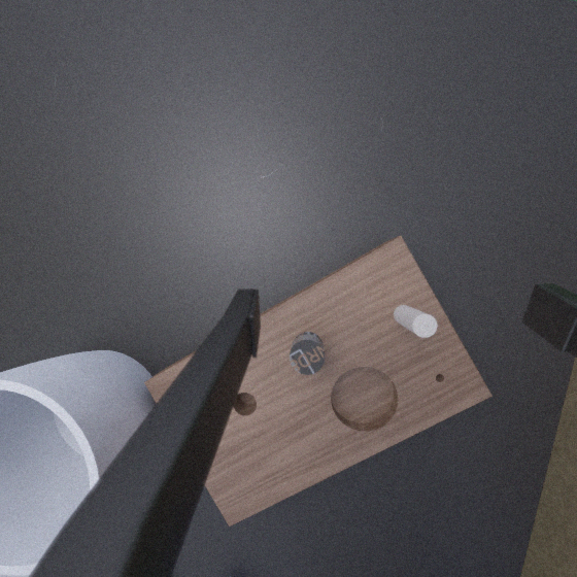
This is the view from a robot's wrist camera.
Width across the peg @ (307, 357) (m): 0.018 m
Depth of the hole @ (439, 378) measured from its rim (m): 0.007 m
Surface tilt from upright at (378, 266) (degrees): 90 degrees
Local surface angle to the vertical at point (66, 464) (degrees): 9 degrees
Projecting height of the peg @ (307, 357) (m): 0.021 m
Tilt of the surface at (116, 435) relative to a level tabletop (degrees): 89 degrees
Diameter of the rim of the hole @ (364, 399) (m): 0.039 m
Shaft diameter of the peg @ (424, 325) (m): 0.011 m
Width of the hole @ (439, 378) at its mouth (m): 0.005 m
